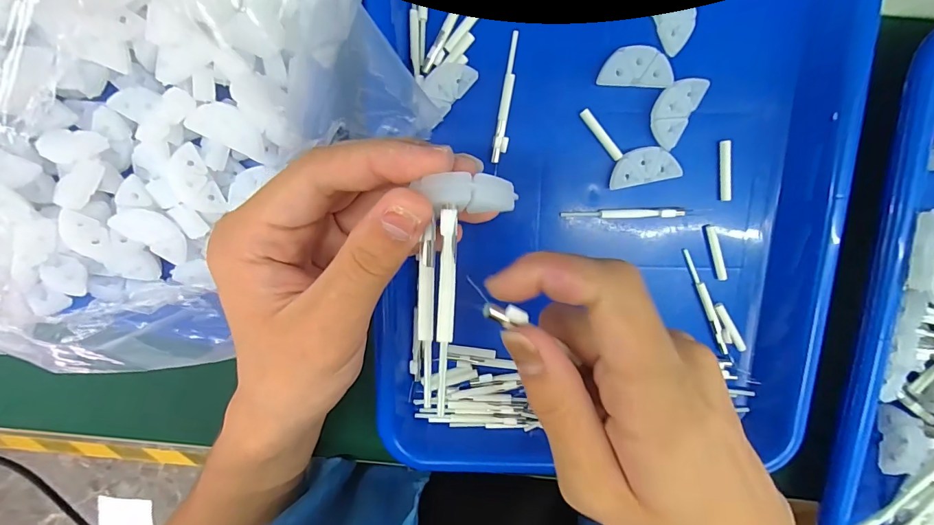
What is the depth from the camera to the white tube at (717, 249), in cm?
24.4
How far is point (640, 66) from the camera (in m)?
0.221
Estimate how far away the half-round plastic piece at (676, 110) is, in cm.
22.6
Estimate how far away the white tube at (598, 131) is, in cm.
23.3
